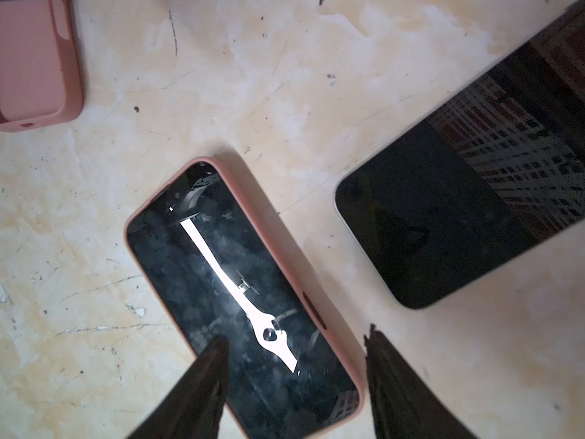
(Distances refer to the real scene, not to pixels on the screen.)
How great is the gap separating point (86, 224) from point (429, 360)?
21.7cm

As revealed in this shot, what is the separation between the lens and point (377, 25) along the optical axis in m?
0.115

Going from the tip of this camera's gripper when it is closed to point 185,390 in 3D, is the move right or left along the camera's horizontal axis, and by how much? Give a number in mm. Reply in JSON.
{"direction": "left", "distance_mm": 30}

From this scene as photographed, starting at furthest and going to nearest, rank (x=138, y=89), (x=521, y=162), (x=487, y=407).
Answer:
1. (x=138, y=89)
2. (x=487, y=407)
3. (x=521, y=162)

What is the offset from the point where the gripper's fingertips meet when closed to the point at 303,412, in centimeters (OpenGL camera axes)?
(0.5, -4.8, -3.8)

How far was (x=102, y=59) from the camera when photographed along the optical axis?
149 mm

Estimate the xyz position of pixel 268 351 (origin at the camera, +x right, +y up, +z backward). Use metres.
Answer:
(-0.013, -0.067, -0.134)

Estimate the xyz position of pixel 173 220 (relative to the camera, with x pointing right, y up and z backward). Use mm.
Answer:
(-65, 0, -137)

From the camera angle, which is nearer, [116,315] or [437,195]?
[437,195]

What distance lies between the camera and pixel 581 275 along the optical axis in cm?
10.7

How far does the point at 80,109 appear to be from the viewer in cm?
15.4

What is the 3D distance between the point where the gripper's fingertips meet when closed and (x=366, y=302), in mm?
52

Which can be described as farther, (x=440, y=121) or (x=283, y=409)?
(x=283, y=409)

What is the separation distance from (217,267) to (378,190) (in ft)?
0.302

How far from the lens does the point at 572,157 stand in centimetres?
9.6

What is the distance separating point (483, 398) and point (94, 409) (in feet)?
0.789

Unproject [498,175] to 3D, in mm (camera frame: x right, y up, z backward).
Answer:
(89, 18, -103)

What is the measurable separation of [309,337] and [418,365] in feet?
0.189

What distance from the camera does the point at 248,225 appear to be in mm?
128

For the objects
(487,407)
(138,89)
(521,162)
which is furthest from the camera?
(138,89)

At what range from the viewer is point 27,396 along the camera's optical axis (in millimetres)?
187

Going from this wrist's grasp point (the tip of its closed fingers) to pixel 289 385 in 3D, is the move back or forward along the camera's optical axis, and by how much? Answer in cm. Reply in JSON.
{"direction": "forward", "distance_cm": 3.8}

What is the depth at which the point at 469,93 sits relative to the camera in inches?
4.05

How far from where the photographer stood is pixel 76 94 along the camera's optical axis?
0.497ft

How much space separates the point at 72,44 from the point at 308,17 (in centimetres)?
14.6

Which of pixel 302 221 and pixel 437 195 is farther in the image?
pixel 302 221

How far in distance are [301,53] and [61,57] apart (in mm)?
144
